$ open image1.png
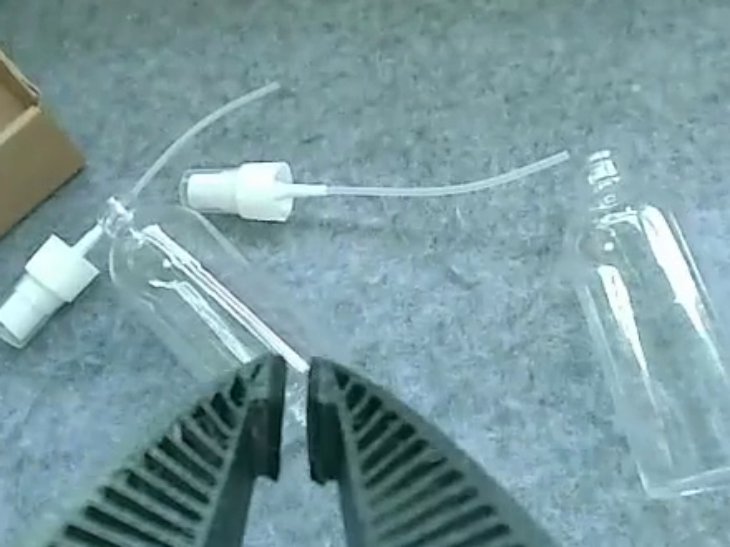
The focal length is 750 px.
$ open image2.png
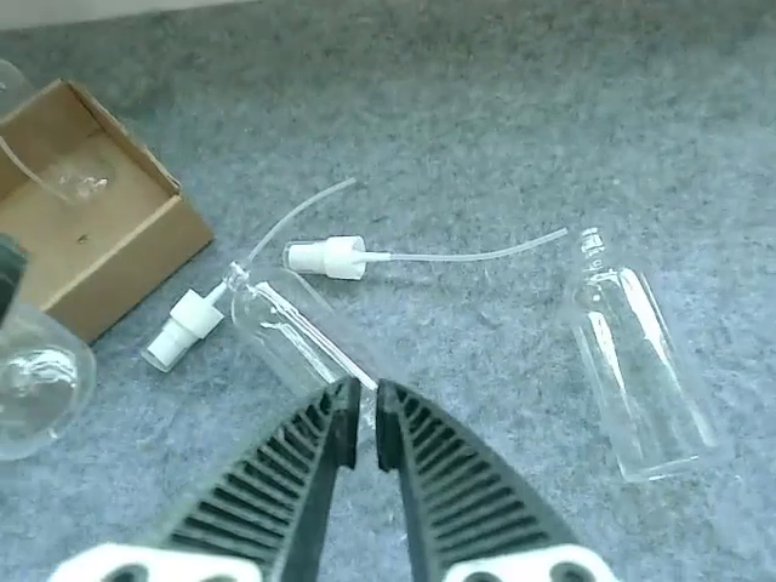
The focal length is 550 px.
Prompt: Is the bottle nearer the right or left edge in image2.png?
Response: right

